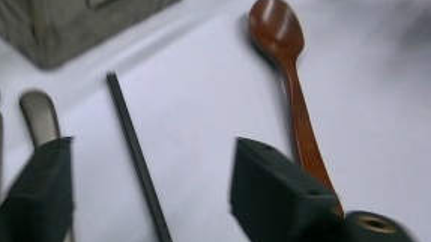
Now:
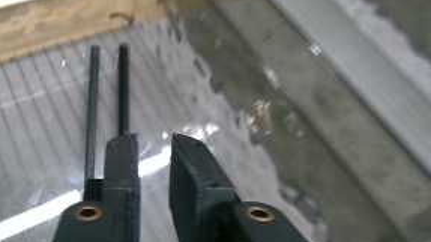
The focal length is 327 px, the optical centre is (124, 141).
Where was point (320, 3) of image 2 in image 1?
out of view
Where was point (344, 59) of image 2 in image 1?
out of view
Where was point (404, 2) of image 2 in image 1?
out of view
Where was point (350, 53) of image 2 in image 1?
out of view
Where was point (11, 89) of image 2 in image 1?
out of view
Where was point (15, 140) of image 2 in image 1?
out of view
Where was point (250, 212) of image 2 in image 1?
on the gripper
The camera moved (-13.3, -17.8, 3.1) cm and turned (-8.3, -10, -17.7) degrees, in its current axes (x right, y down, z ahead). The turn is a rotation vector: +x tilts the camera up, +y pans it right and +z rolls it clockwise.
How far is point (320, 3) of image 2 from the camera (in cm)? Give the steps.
Same point in image 1: out of view, so can't triangulate
Estimated depth ≈ 28.1 cm
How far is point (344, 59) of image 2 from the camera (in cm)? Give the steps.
Same point in image 1: out of view, so can't triangulate
Estimated depth ≈ 25.5 cm
